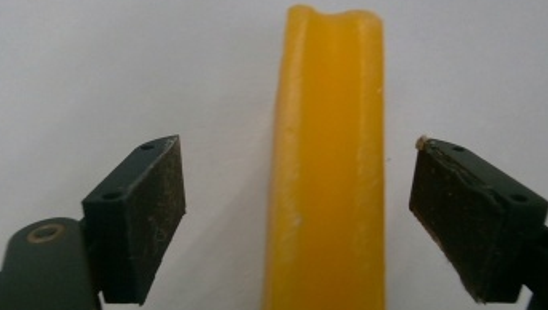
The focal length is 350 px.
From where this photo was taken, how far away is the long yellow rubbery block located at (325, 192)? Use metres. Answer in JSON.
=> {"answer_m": 0.088}
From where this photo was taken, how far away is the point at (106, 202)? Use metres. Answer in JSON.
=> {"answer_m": 0.071}
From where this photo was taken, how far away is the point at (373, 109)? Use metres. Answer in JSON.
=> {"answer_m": 0.095}
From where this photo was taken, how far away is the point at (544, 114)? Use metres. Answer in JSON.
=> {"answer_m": 0.169}
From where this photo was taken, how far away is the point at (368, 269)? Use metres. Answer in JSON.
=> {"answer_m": 0.083}
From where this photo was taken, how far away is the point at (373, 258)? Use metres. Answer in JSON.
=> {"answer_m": 0.084}
